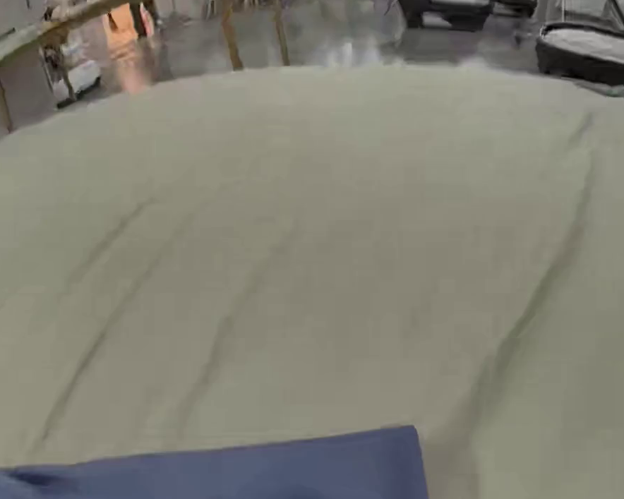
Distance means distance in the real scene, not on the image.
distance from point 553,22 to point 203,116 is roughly eighty-four inches
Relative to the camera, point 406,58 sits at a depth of ninety-four inches.
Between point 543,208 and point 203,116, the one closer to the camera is point 543,208.
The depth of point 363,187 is thirteen inches.
